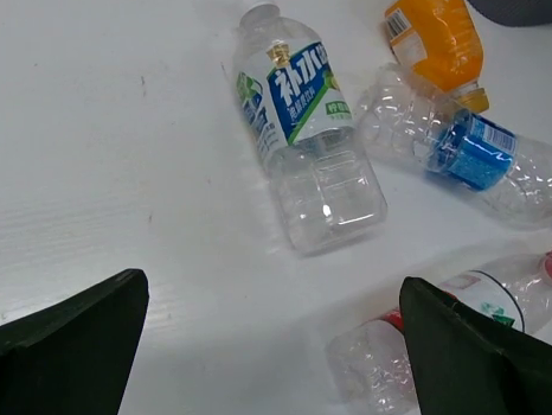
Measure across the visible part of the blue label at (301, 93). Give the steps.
Actual span: about 4.4 cm
Endpoints: (274, 102), (334, 83)
Apparent span = sqrt((334 - 274)^2 + (102 - 83)^2) = 63 px
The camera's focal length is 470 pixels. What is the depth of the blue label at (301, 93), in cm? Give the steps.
Depth = focal length * actual span / apparent span = 470 * 4.4 / 63 = 32.8 cm
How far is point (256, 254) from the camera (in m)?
0.340
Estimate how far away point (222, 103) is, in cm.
36.0
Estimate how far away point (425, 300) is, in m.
0.120
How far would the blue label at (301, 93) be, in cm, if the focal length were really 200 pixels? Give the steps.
Depth = focal length * actual span / apparent span = 200 * 4.4 / 63 = 14.0 cm
